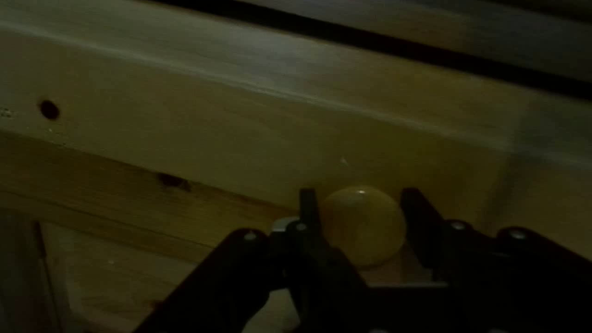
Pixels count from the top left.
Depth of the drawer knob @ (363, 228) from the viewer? roughly 166 mm
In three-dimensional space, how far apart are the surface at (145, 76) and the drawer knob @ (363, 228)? roughly 130 mm
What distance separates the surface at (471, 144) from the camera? roughly 154 mm
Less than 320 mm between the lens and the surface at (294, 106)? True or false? true
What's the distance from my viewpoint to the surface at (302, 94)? roughly 158 mm
